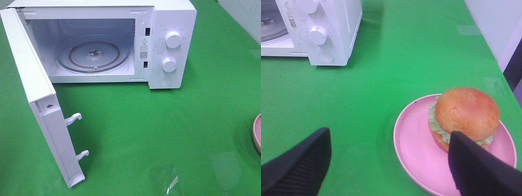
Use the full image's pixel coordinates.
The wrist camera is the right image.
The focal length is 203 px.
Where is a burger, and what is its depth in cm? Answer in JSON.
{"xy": [465, 116], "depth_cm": 28.6}
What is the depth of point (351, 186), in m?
0.329
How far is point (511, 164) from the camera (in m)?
0.328
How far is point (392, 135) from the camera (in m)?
0.391
